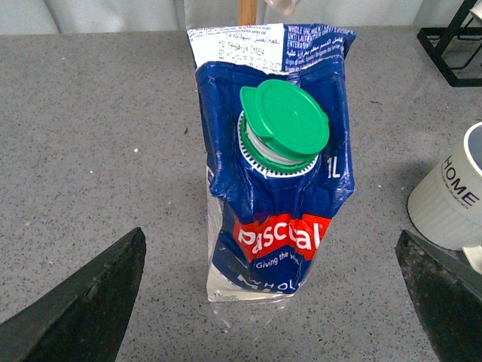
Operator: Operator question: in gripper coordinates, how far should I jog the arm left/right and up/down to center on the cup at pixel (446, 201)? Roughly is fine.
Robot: right by 16 cm; down by 7 cm
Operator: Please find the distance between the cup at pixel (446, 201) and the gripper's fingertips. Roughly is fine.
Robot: 22 cm
